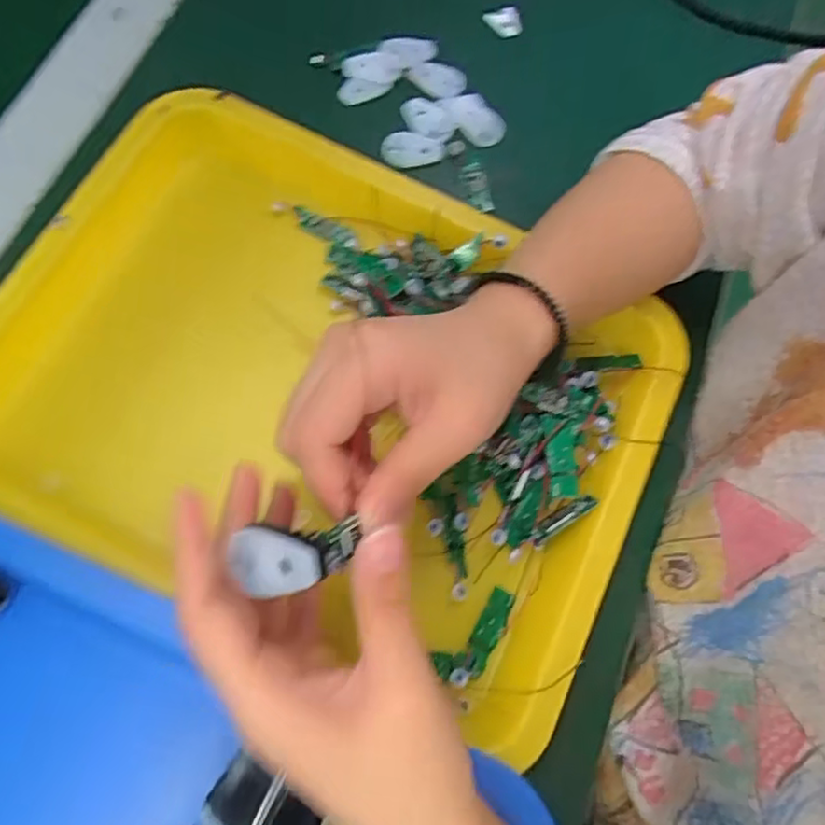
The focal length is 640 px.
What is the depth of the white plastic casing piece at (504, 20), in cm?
43.4
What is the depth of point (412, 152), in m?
0.39
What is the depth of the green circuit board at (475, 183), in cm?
39.3
